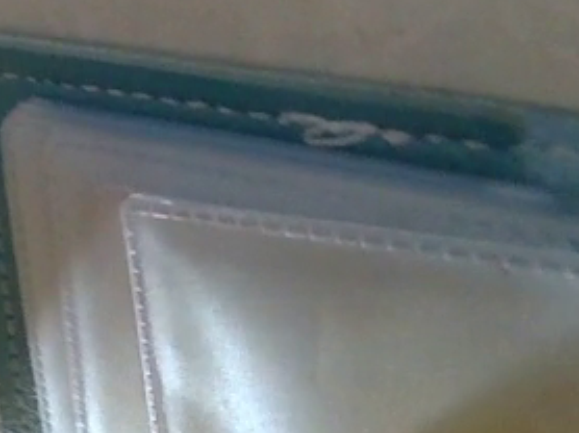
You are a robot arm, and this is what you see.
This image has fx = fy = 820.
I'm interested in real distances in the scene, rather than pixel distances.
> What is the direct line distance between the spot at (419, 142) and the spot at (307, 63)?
1.2 cm
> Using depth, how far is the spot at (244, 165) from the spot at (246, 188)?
0.2 cm
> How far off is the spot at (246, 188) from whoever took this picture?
7.5 cm
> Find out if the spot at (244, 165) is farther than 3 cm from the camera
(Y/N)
Y
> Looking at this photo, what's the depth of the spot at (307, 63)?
7.3 cm
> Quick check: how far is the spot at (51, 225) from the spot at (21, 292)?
1.2 cm
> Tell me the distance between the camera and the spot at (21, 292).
9.5 cm
